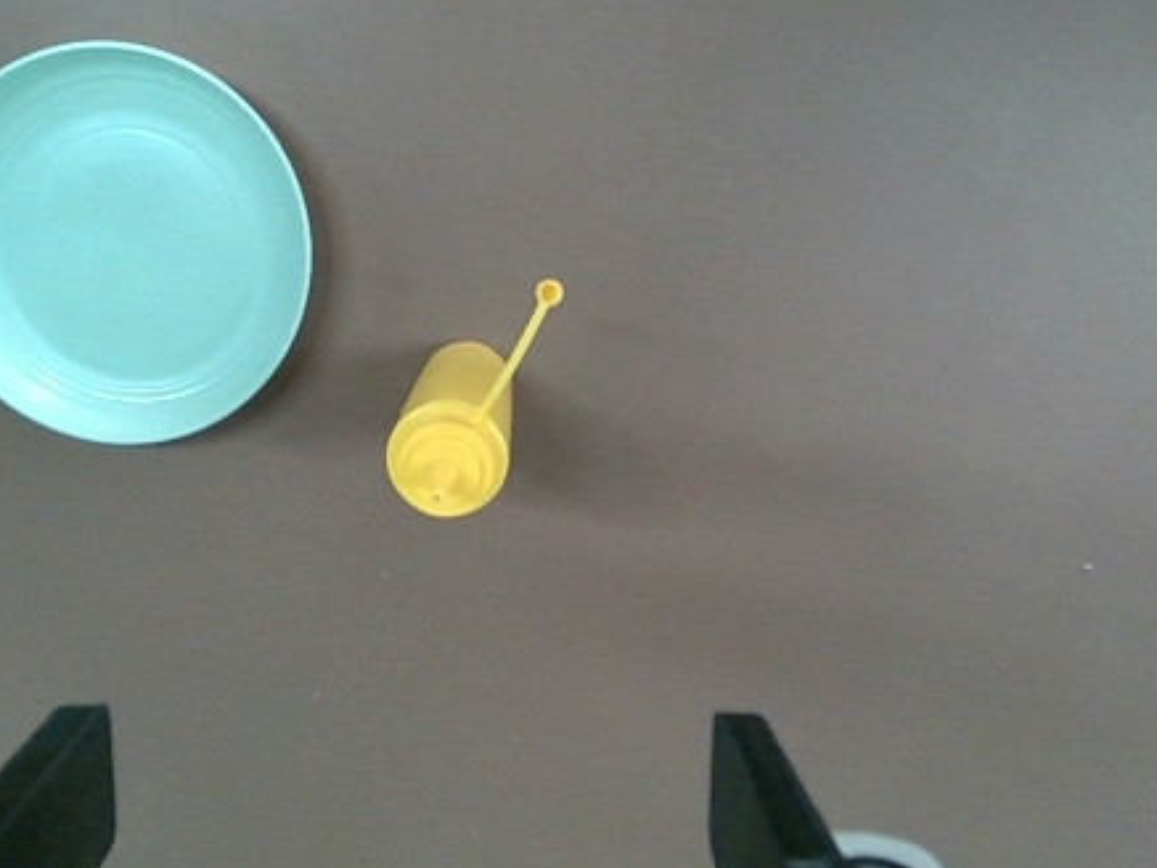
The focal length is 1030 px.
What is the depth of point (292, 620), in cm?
56.7
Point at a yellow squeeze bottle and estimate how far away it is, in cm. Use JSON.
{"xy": [448, 448], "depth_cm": 39.2}
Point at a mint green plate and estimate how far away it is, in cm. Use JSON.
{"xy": [115, 226], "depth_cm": 52.3}
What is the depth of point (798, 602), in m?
0.557
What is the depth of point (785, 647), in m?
0.562
